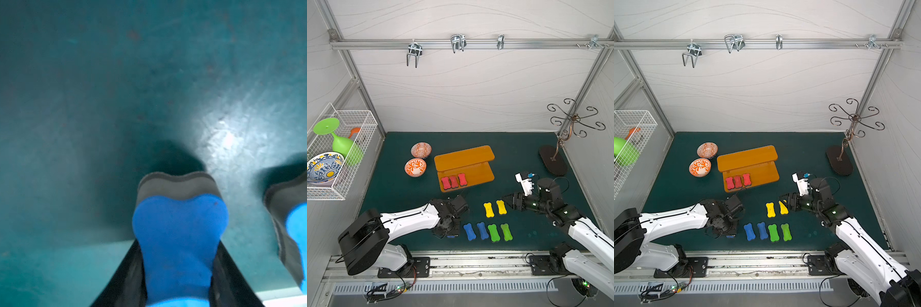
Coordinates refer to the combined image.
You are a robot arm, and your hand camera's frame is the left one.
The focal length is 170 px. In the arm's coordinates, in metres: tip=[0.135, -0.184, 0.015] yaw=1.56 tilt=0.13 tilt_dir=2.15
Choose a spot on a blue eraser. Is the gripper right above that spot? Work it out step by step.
Blue eraser: pixel (179, 233)
Going straight down, the gripper lands at: (178, 246)
Offset right in the image ~ -0.001 m
Offset up in the image ~ 0.026 m
Image right, in the arm's axes = (cos(yaw), sin(yaw)) = (cos(1.56), sin(1.56)) = (0.011, 1.000)
Image up, in the arm's axes = (-sin(yaw), cos(yaw)) = (-1.000, 0.011)
Move = offset right * image right + offset up * image up = -0.001 * (0.011, 1.000) + 0.026 * (-1.000, 0.011) = (-0.026, -0.001) m
New position = tip + move = (0.135, -0.184) + (-0.026, -0.001) = (0.109, -0.185) m
Distance to move = sqrt((-0.026)**2 + (-0.001)**2) = 0.026 m
Lined up (within 0.02 m)? 0.026 >= 0.02, so no
